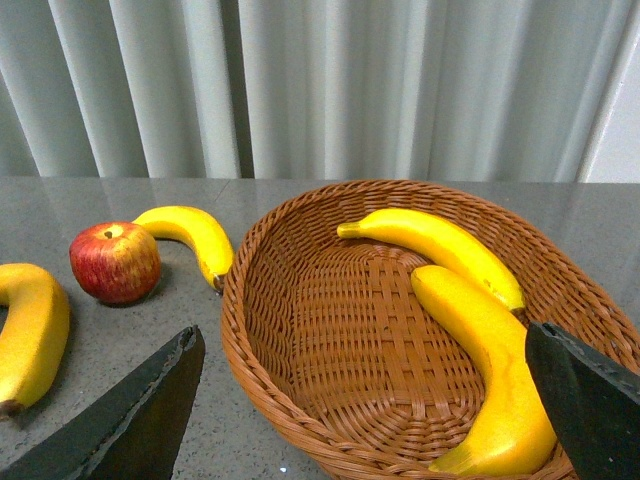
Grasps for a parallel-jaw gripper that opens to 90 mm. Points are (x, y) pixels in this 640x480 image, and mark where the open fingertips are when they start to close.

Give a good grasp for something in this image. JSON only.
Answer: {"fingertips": [[62, 278], [169, 249]]}

